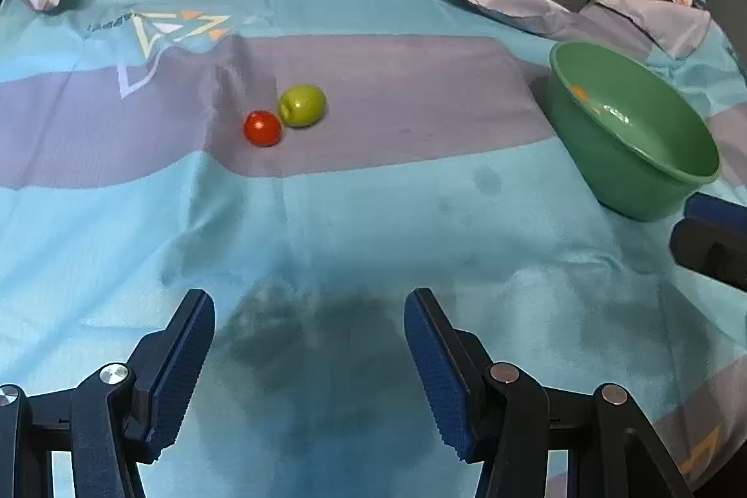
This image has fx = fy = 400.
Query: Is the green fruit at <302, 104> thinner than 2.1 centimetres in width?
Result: no
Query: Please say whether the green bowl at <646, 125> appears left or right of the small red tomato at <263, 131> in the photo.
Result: right
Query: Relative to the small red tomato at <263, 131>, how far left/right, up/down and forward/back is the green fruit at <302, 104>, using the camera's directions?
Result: right 2.8 centimetres, up 2.2 centimetres, forward 1.3 centimetres
